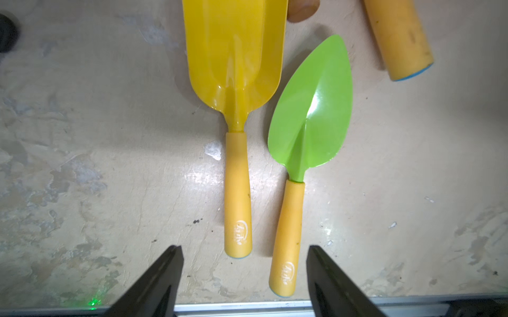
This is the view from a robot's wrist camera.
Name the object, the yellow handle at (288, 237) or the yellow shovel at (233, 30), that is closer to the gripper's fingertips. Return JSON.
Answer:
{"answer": "yellow handle"}
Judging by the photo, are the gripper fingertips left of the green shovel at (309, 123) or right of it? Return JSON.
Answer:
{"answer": "left"}
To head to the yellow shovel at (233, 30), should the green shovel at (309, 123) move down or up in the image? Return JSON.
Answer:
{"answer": "up"}
